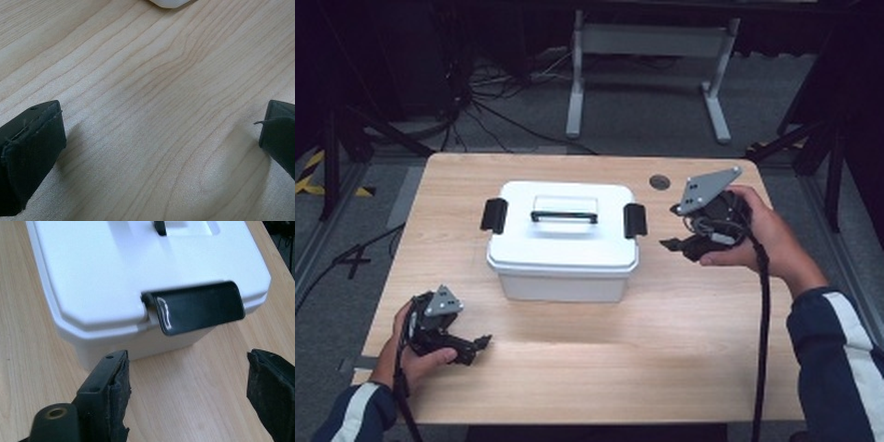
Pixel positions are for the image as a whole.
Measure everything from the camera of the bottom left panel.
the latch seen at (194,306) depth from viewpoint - 0.157 metres.
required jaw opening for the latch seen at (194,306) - 0.031 metres.
